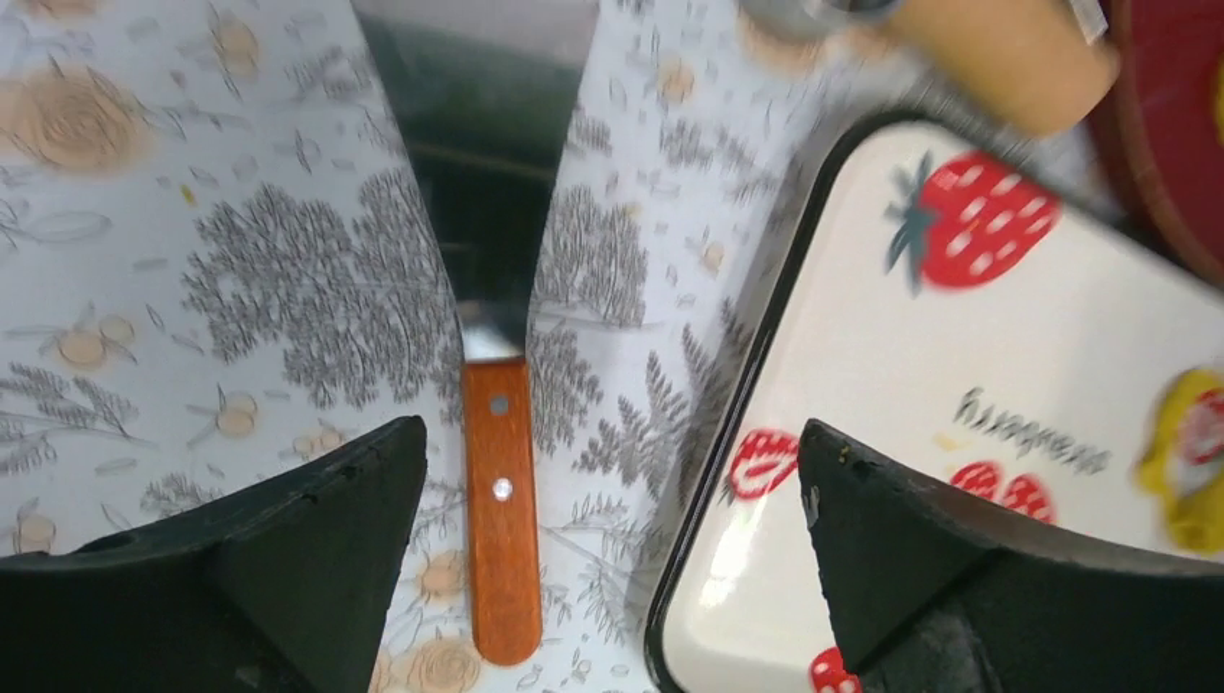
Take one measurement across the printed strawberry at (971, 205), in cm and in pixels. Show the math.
Actual span ≈ 5.9 cm
Opposite edges: (970, 153), (975, 286)
Span in pixels = √((975 − 970)² + (286 − 153)²) = 133 px
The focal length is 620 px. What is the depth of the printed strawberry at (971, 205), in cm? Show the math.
Depth = focal length × actual span / span in pixels = 620 × 5.9 / 133 = 27.5 cm
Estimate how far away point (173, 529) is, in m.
0.079
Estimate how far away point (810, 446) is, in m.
0.137
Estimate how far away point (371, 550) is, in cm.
11.5
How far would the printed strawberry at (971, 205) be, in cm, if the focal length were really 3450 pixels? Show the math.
Depth = focal length × actual span / span in pixels = 3450 × 5.9 / 133 = 153.0 cm
